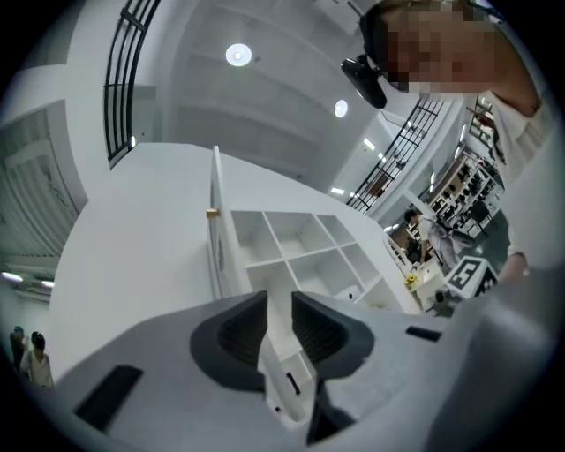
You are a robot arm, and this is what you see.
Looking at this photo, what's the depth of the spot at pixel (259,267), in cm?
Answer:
About 50.5 cm
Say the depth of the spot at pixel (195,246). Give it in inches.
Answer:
About 26.3 in
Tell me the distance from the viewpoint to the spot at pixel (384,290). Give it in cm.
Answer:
About 76.7 cm
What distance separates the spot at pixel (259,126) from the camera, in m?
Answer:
About 3.744 m
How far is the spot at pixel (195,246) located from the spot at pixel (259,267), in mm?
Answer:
About 431 mm
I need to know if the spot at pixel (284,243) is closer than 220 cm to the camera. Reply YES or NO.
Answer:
YES
